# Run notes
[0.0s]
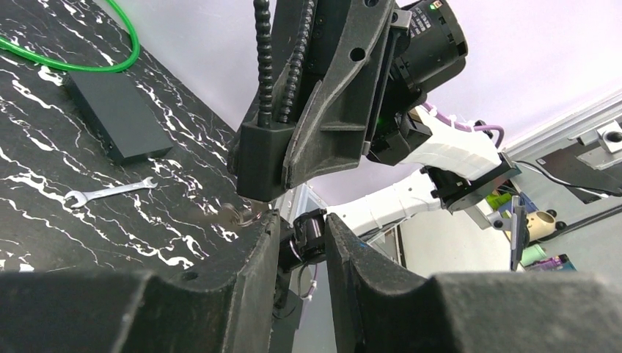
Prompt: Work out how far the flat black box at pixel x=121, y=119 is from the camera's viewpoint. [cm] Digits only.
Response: 50.8

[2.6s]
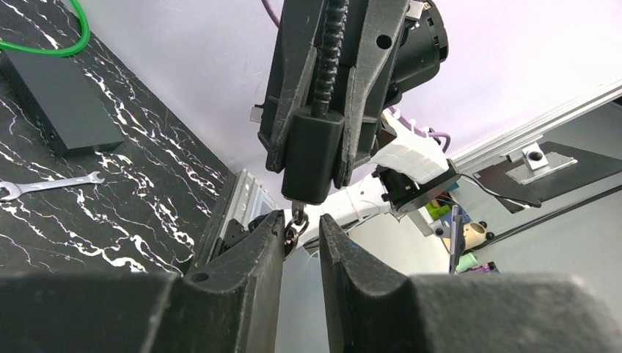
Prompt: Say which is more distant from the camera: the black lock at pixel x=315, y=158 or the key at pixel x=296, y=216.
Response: key

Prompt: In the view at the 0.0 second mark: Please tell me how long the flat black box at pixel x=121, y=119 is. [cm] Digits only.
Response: 16.6

